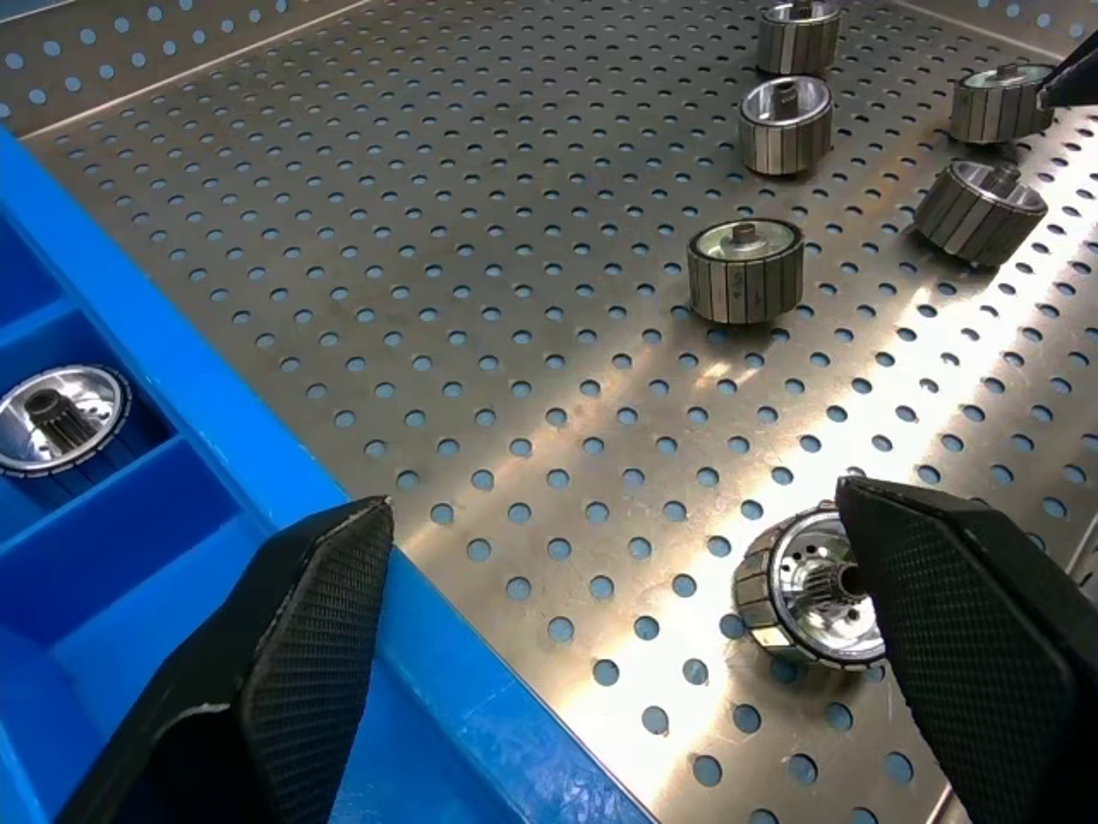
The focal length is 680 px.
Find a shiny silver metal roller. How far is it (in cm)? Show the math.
Pixel: (745, 261)
Endpoints: (688, 272), (802, 272)
Size in pixels = 802 − 688 = 114 px
Actual size ≈ 3.8 cm
Depth = focal length × actual size / size in pixels = 680 × 3.8 / 114 = 22.7 cm
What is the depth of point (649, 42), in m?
0.354
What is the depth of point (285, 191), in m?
0.285
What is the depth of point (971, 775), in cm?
7.1
